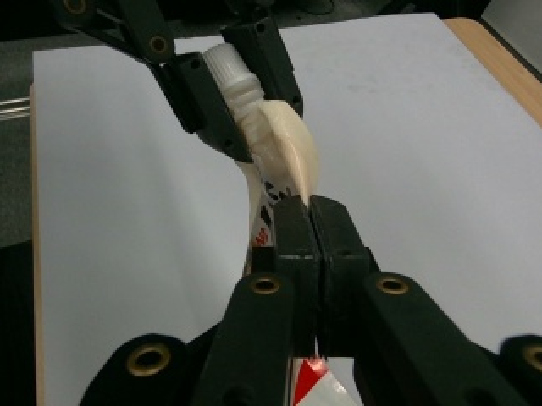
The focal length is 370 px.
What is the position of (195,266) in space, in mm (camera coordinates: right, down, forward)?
(-57, 48, 278)

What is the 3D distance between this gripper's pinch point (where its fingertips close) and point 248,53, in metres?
0.063

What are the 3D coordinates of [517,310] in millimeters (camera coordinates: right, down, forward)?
(190, 83, 280)

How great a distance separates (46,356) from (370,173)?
28.8 centimetres

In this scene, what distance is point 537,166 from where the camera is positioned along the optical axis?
1.195ft

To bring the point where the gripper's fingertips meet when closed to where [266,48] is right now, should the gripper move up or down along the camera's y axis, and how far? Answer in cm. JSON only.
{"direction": "up", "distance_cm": 5.9}

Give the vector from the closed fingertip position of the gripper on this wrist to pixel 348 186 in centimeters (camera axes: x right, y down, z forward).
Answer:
(6.0, -2.1, 21.8)

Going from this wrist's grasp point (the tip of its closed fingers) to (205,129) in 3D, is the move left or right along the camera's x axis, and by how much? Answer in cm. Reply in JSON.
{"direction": "left", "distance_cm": 3.2}

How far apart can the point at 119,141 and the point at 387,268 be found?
259 mm

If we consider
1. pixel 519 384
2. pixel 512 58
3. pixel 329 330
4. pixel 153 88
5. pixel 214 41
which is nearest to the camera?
pixel 519 384

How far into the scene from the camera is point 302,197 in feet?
0.320

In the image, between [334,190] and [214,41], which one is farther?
[214,41]

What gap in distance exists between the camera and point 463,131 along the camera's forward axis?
0.382 metres

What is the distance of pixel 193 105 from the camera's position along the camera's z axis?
0.121 metres

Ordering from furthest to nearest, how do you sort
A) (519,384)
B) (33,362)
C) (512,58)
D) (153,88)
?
(512,58)
(153,88)
(33,362)
(519,384)

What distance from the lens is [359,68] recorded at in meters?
0.425

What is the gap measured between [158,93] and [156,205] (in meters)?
0.134

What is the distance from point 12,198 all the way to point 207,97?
36.84 inches

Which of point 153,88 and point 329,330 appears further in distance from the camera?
point 153,88

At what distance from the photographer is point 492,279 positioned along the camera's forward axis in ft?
0.959

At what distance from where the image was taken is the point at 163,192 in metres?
0.312

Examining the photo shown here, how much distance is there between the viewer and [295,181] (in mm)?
96

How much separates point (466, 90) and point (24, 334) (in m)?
0.504

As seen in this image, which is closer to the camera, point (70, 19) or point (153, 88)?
point (70, 19)

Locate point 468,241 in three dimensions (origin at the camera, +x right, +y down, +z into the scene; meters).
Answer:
(0.167, 0.032, 0.310)

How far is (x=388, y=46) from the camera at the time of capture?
17.82 inches

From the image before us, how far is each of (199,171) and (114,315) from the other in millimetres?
135
